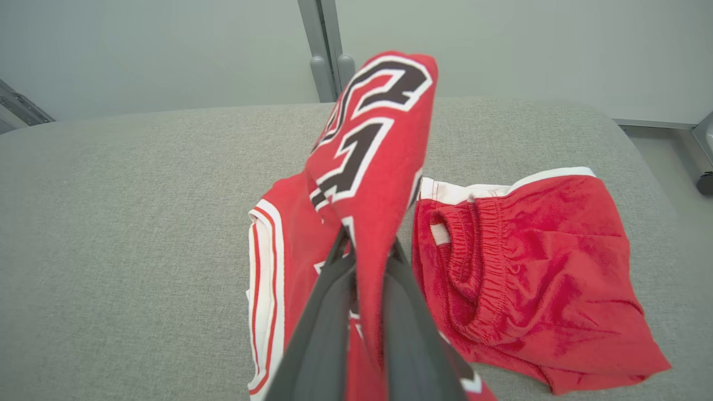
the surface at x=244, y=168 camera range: 33 centimeters
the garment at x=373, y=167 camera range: 8 centimeters
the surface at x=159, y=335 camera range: 24 centimeters
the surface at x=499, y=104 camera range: 37 centimeters
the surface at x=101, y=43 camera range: 66 centimeters
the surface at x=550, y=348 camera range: 18 centimeters
